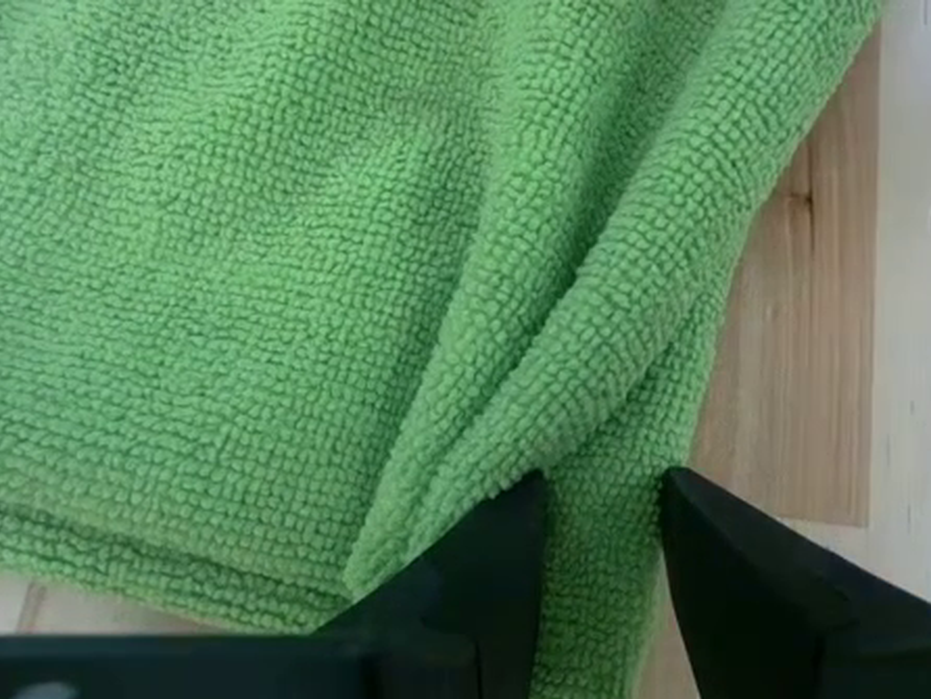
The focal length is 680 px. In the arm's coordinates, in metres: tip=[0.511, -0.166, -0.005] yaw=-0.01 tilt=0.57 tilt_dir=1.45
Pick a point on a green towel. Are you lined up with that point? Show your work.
Green towel: at (587, 470)
Going straight down, the gripper lands at: (591, 501)
Gap right in the image ≈ 0.000 m
Gap up in the image ≈ 0.006 m
Image right, in the arm's axes = (cos(yaw), sin(yaw)) = (cos(-0.01), sin(-0.01)) = (1.000, -0.010)
Image up, in the arm's axes = (-sin(yaw), cos(yaw)) = (0.010, 1.000)
Move = gap right × image right + gap up × image up = 0.000 × (1.000, -0.010) + 0.006 × (0.010, 1.000) = (0.000, 0.006) m
Goal = tip + move = (0.511, -0.166) + (0.000, 0.006) = (0.511, -0.160) m
Distance to move = √(0.000² + 0.006²) = 0.006 m
Lined up (within 0.02 m)? 0.006 < 0.02, so yes
